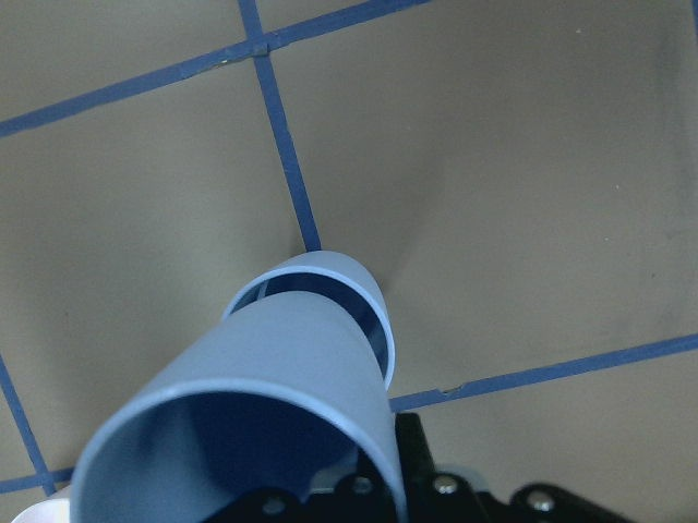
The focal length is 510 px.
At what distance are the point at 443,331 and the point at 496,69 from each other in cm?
15.9

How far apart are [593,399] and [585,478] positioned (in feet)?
0.19

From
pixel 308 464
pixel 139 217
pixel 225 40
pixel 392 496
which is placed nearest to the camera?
pixel 392 496

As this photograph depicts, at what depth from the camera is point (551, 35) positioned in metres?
0.28

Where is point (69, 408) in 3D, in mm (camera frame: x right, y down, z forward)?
(-198, 103, 355)

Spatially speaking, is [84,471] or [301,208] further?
[301,208]

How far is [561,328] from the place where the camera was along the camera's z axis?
31.4 cm

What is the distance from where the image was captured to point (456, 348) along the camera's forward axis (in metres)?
0.32

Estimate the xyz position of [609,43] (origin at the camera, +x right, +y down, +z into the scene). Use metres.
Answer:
(0.143, -0.121, 0.280)

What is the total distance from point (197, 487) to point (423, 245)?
0.647 ft

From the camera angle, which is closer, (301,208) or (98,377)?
(301,208)

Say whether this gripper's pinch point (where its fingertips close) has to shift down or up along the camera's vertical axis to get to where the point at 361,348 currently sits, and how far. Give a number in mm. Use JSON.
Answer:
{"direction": "up", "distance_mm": 29}

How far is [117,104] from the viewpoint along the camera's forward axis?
0.31 metres

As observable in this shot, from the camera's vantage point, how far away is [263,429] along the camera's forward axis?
0.621ft

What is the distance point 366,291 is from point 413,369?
0.313ft

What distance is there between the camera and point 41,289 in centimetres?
33.9

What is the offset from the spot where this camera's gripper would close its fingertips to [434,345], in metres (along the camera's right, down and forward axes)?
(0.041, -0.004, 0.163)

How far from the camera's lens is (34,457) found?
1.203 feet

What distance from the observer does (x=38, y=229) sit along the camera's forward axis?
1.086ft

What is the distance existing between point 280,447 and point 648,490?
0.903 ft

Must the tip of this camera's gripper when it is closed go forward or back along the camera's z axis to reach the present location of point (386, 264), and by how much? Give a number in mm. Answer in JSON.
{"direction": "forward", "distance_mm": 155}

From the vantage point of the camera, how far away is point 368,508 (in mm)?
106

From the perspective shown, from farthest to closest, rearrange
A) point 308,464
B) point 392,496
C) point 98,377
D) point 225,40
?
point 98,377
point 225,40
point 308,464
point 392,496

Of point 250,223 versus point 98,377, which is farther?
point 98,377

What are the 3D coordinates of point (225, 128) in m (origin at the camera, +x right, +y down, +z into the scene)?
(-0.076, -0.081, 0.308)

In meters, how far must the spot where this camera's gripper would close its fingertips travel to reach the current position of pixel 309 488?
0.03

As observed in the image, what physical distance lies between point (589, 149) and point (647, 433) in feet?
0.60
